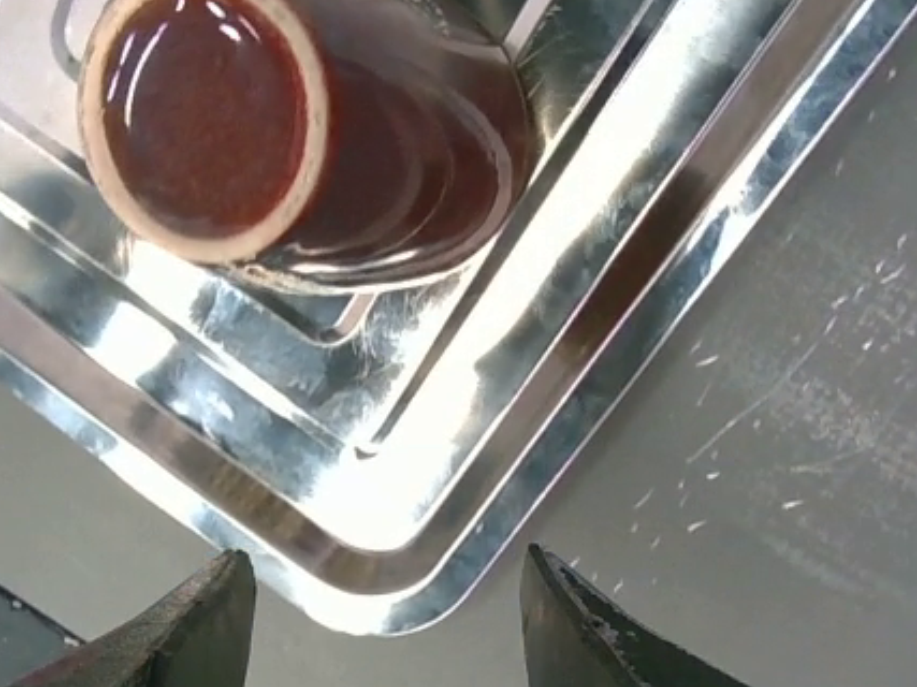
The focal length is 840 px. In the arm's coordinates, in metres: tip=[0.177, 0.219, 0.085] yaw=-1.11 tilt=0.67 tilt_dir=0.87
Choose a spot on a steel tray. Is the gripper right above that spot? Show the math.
Steel tray: pixel (368, 439)
Where the gripper would land: (475, 465)
Gap right in the image: about -0.030 m
Gap up in the image: about 0.004 m
Image right, in the arm's axes = (cos(yaw), sin(yaw)) = (cos(-1.11), sin(-1.11)) = (0.445, -0.896)
Image up, in the arm's axes = (-sin(yaw), cos(yaw)) = (0.896, 0.445)
Move = gap right * image right + gap up * image up = -0.030 * (0.445, -0.896) + 0.004 * (0.896, 0.445) = (-0.010, 0.029) m
New position = tip + move = (0.177, 0.219) + (-0.010, 0.029) = (0.167, 0.248) m
Distance to move = sqrt((-0.010)^2 + 0.029^2) = 0.031 m
Lined up (within 0.02 m)? 0.031 >= 0.02, so no
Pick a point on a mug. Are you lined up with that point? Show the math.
Mug: pixel (301, 117)
Where the gripper would land: (475, 465)
Gap right in the image: about -0.008 m
Gap up in the image: about 0.073 m
Image right, in the arm's axes = (cos(yaw), sin(yaw)) = (cos(-1.11), sin(-1.11)) = (0.445, -0.896)
Image up, in the arm's axes = (-sin(yaw), cos(yaw)) = (0.896, 0.445)
Move = gap right * image right + gap up * image up = -0.008 * (0.445, -0.896) + 0.073 * (0.896, 0.445) = (0.062, 0.040) m
New position = tip + move = (0.177, 0.219) + (0.062, 0.040) = (0.239, 0.259) m
Distance to move = sqrt(0.062^2 + 0.040^2) = 0.074 m
Lined up (within 0.02 m)? 0.074 >= 0.02, so no
